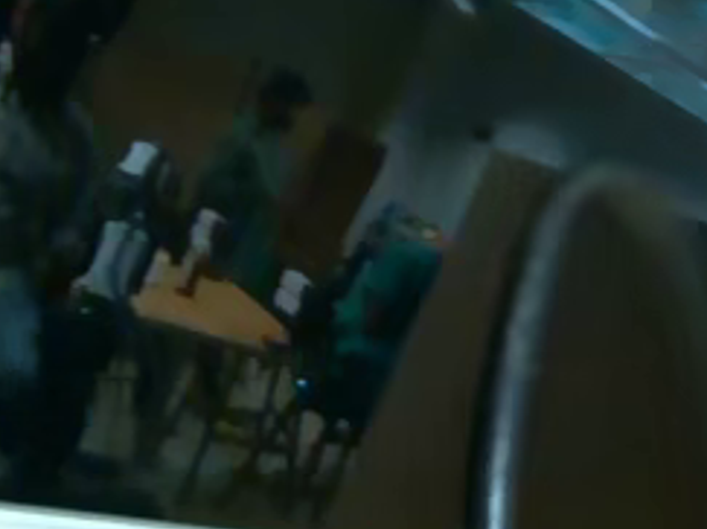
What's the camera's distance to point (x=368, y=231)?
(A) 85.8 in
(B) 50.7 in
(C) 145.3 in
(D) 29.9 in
D
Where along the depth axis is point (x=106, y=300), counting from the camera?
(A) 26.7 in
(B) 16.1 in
A
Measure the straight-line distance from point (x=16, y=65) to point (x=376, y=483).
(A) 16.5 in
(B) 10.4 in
A
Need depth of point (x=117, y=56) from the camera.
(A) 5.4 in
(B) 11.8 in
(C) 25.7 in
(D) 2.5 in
C
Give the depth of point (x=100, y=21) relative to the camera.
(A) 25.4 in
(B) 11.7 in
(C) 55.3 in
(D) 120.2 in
A
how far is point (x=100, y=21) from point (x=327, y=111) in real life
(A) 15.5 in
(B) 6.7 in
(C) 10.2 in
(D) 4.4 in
B
